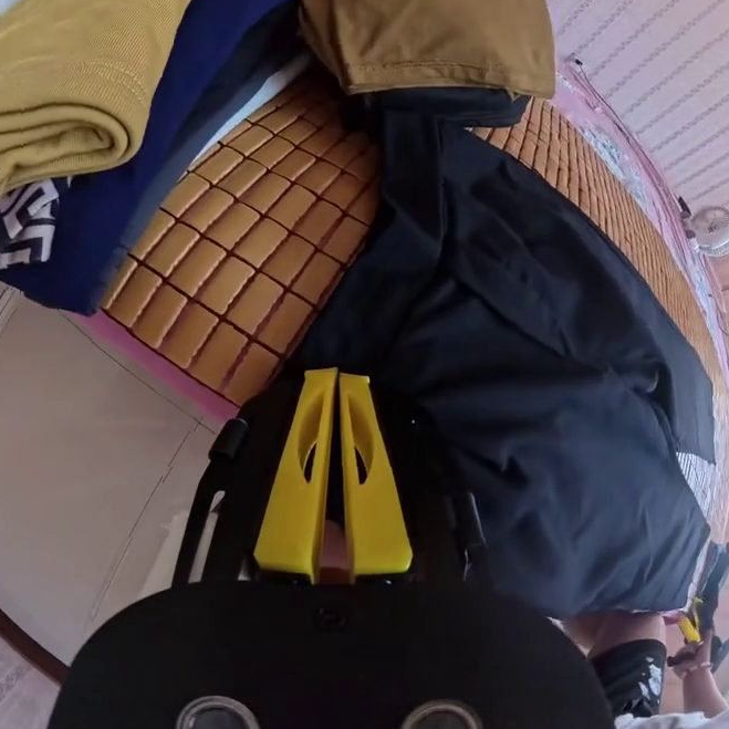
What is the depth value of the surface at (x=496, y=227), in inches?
The distance between the lens and the surface at (x=496, y=227) is 9.7 in.
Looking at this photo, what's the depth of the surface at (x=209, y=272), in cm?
The surface at (x=209, y=272) has a depth from the camera of 18.4 cm.
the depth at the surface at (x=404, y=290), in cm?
The surface at (x=404, y=290) lies at roughly 20.8 cm from the camera.
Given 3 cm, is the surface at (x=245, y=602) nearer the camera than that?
no
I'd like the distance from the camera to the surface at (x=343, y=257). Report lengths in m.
Measured from the camera, the surface at (x=343, y=257) is 0.218 m away.
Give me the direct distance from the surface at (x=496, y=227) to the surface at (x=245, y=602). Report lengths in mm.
The distance of the surface at (x=496, y=227) from the surface at (x=245, y=602) is about 294 mm.
